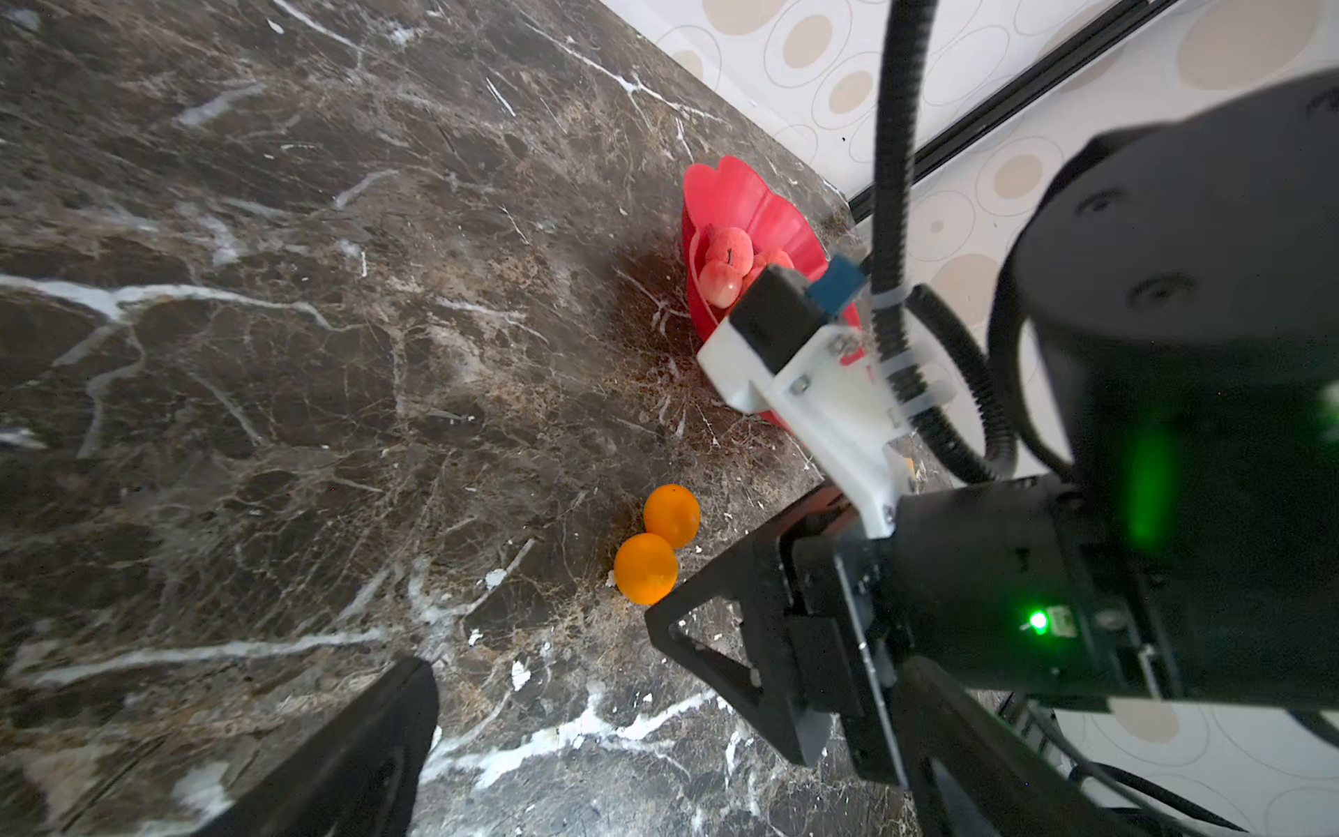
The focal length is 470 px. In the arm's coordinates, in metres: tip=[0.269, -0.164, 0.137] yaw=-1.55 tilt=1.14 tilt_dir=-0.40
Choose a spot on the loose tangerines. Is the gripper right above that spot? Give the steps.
Loose tangerines: at (644, 568)
Going straight down, the gripper lands at: (443, 691)
Error right in the image: about 0.077 m
Error up in the image: about 0.049 m
Image right, in the arm's axes = (cos(yaw), sin(yaw)) = (cos(-1.55), sin(-1.55)) = (0.021, -1.000)
Image up, in the arm's axes = (-sin(yaw), cos(yaw)) = (1.000, 0.021)
Move = error right * image right + error up * image up = 0.077 * (0.021, -1.000) + 0.049 * (1.000, 0.021) = (0.051, -0.076) m
New position = tip + move = (0.269, -0.164) + (0.051, -0.076) = (0.320, -0.240) m
Distance to move = sqrt(0.051^2 + (-0.076)^2) = 0.092 m
Lined up (within 0.02 m)? 0.092 >= 0.02, so no
